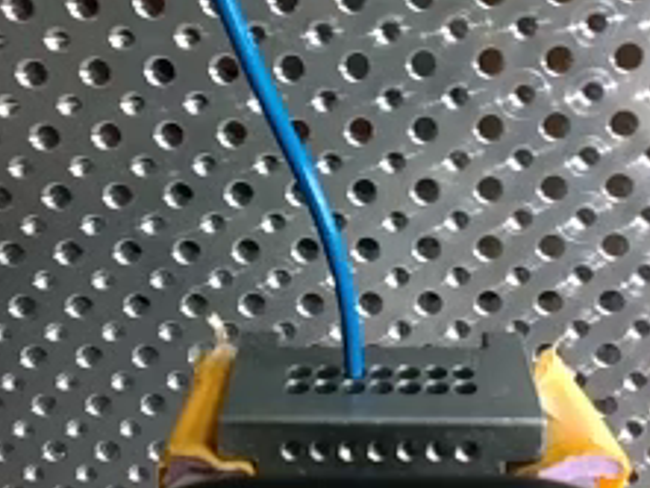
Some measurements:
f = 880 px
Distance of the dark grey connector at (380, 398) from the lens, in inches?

4.8 inches

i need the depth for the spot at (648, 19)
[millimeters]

254 millimeters

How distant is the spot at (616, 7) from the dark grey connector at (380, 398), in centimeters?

17.6 centimeters

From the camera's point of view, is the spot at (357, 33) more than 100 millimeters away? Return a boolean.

true

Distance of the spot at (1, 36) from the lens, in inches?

11.1 inches

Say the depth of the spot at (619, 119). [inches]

10.6 inches

